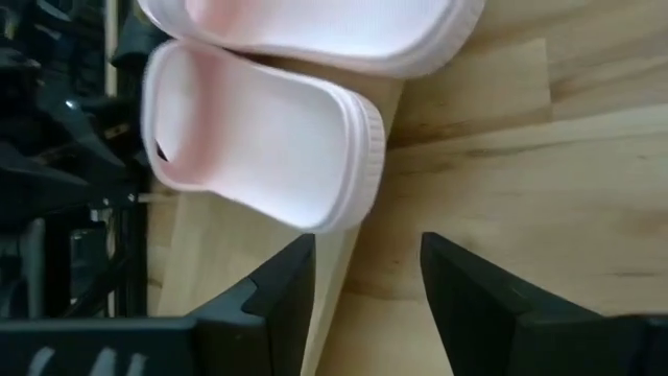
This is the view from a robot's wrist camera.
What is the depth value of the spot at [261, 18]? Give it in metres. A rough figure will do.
0.19 metres
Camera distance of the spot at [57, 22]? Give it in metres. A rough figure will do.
2.23 metres
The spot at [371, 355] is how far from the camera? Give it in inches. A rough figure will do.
9 inches
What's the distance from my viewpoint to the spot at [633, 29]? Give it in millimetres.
147 millimetres
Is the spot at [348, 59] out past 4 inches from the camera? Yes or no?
yes
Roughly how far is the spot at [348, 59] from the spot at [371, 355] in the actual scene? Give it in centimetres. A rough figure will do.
19 centimetres
